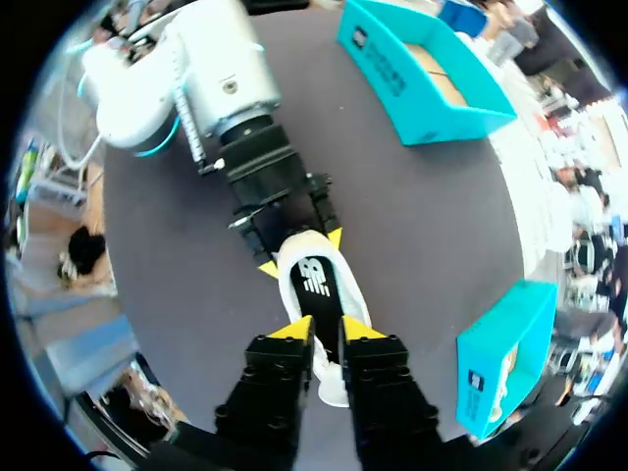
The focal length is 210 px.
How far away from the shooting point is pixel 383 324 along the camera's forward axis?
32.5 cm

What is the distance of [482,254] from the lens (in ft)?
1.207

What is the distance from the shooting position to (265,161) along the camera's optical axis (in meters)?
0.175

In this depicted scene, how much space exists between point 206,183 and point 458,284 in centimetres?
50.3

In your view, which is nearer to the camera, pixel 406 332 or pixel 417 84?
pixel 417 84

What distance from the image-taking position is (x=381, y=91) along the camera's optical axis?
1.047 ft

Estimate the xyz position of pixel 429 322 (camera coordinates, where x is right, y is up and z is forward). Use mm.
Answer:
(195, -155, 341)

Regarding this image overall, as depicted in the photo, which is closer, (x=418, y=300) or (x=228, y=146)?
(x=228, y=146)

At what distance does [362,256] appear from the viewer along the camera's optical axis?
0.323 meters

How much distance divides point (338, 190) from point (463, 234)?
0.274 metres

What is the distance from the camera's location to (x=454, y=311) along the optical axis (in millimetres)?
351

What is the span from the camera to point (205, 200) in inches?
11.28

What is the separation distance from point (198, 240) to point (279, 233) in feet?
0.441

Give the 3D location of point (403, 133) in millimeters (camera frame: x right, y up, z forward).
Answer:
(140, 198, 325)

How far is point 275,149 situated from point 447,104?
243mm

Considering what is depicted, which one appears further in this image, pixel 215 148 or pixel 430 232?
pixel 430 232

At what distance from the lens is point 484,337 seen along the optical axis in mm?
300

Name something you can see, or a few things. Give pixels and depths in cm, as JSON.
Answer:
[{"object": "black insole", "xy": [314, 280], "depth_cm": 26.9}]
